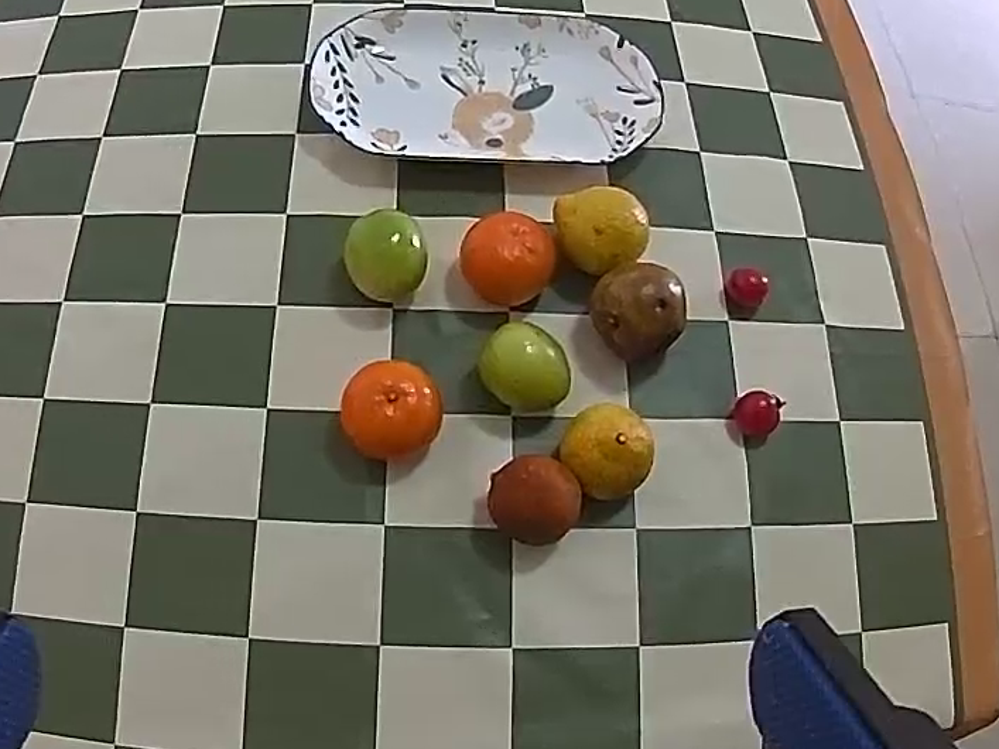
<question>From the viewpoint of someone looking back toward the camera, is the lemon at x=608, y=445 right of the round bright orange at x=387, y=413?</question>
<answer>no</answer>
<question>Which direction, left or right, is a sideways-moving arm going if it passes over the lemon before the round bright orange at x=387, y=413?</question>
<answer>left</answer>
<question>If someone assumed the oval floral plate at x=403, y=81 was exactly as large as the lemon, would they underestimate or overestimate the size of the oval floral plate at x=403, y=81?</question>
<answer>underestimate</answer>
